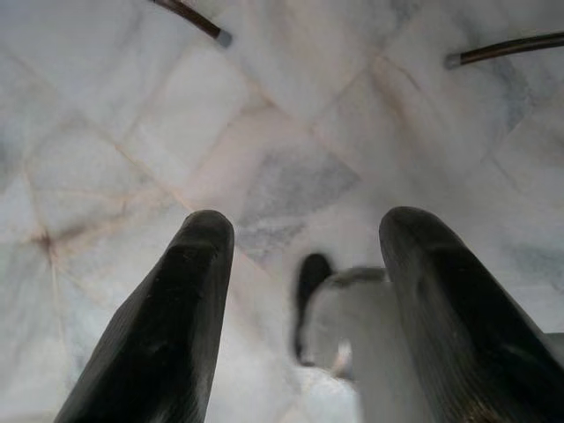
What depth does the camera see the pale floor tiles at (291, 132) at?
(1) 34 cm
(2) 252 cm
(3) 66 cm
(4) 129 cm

(3)

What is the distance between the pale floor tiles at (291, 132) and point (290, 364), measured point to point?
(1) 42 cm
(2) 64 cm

(1)

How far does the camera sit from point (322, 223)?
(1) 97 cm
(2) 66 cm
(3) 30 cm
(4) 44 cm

(2)

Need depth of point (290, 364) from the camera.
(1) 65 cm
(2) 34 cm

(1)

